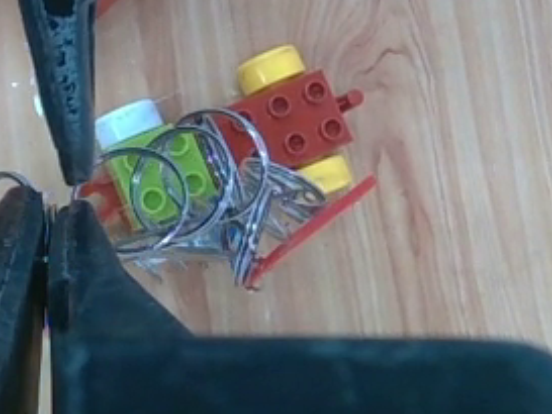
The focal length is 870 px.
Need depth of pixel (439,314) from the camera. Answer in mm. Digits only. 394
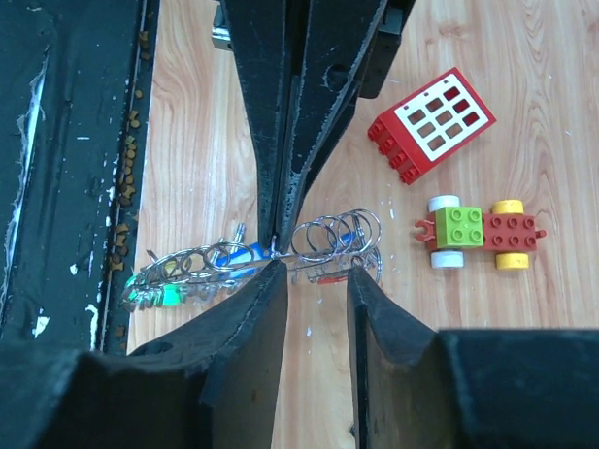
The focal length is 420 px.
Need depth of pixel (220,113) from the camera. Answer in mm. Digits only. 366
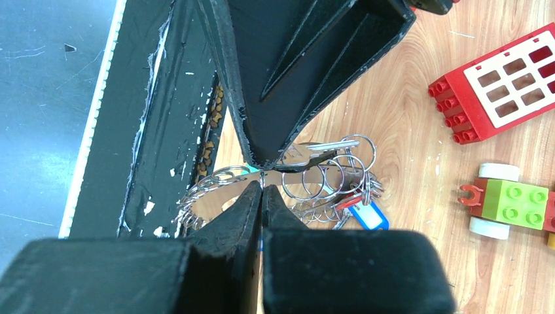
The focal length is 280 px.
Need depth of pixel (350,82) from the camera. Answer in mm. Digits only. 100
